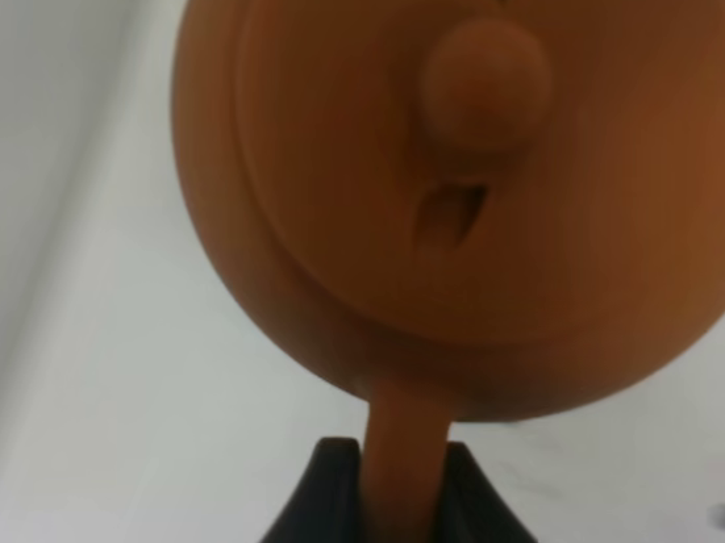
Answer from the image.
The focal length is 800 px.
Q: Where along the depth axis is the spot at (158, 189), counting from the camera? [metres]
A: Roughly 0.353 metres from the viewpoint.
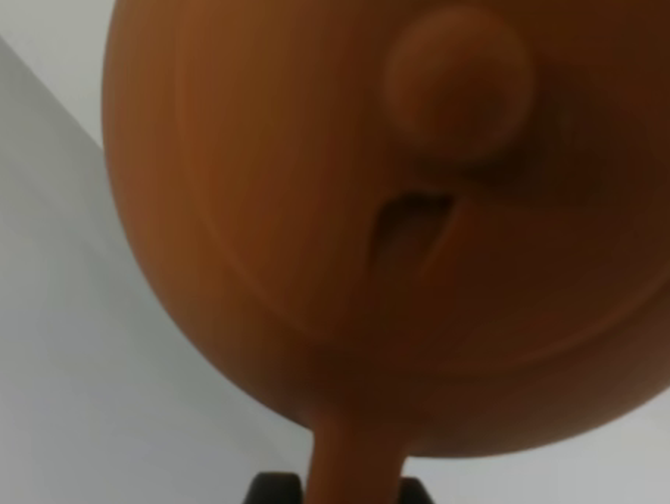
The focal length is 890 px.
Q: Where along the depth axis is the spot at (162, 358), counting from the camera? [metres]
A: Roughly 0.410 metres from the viewpoint.
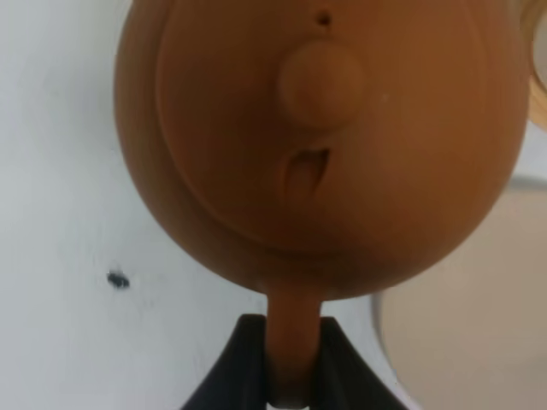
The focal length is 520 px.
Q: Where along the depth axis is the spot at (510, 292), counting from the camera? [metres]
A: Roughly 0.226 metres from the viewpoint.
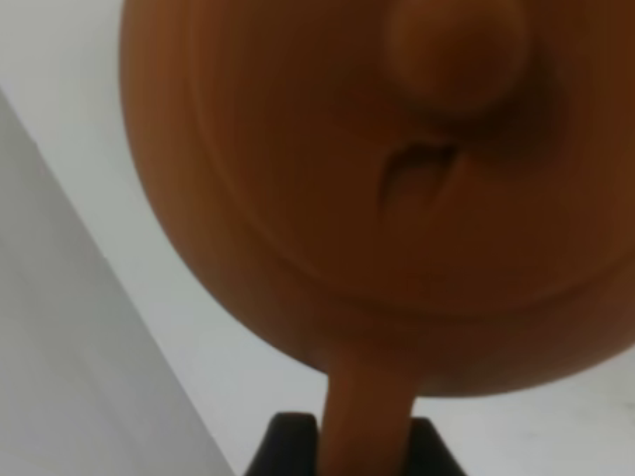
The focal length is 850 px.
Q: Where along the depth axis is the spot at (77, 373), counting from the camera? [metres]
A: Roughly 0.410 metres from the viewpoint.
